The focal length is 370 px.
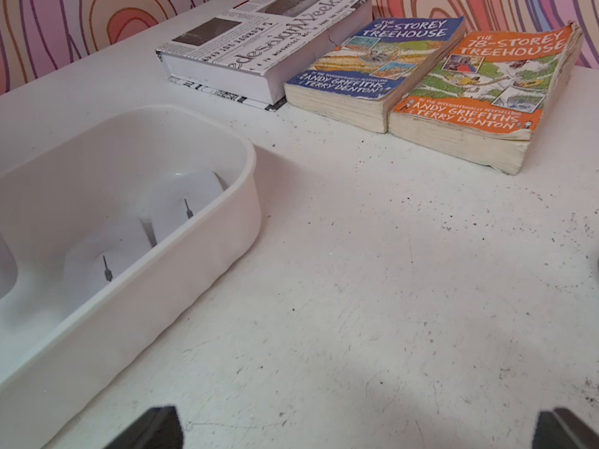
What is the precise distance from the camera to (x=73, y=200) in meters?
0.355

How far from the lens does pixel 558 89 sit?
319mm

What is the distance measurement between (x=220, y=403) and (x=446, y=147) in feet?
0.855

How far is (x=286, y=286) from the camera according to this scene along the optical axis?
269 millimetres

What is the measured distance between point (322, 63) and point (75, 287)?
320 millimetres

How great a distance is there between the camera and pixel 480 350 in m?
0.208

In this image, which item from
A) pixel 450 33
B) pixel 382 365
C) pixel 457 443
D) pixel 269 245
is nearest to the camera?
pixel 457 443

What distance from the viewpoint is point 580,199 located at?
0.857 ft

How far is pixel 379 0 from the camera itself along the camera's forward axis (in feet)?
1.837

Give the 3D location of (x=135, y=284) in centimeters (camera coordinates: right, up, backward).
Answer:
(-8.9, -3.1, -22.9)

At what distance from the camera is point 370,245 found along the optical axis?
0.277m

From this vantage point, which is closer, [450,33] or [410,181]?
[410,181]

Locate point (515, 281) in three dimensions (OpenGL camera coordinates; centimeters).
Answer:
(14.7, -3.7, -23.0)

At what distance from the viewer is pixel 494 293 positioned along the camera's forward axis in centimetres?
22.8

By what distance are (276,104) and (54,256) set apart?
25.0 cm

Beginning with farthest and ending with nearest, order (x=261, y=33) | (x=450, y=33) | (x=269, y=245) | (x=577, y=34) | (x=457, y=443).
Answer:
1. (x=261, y=33)
2. (x=450, y=33)
3. (x=577, y=34)
4. (x=269, y=245)
5. (x=457, y=443)

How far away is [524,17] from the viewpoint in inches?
16.92

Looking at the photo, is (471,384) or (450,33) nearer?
(471,384)

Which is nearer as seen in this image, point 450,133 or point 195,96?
point 450,133

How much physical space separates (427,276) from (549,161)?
165mm

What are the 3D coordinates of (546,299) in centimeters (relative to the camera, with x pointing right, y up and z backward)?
(16.1, -4.6, -21.7)

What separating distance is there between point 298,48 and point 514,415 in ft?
1.289

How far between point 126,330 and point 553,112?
0.406 meters
